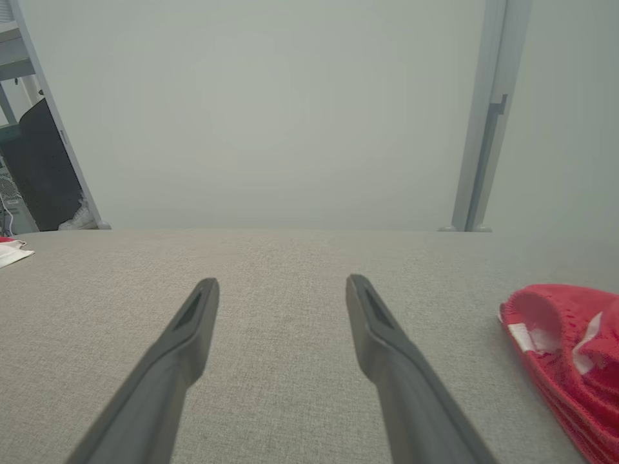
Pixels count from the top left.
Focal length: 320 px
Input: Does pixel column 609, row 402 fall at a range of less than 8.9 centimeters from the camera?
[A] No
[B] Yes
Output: [A]
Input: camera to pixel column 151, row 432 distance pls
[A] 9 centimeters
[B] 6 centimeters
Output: [B]
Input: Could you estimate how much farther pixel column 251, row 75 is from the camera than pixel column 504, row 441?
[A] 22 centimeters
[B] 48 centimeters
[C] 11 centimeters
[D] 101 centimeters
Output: [B]
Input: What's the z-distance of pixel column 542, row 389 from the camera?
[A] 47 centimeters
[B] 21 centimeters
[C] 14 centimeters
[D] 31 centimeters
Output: [B]
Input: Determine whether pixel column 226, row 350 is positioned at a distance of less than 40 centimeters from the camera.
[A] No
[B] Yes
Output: [B]
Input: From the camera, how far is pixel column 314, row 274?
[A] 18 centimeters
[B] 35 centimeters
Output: [B]
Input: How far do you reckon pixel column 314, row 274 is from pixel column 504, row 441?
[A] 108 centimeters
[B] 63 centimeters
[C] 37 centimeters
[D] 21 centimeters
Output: [D]
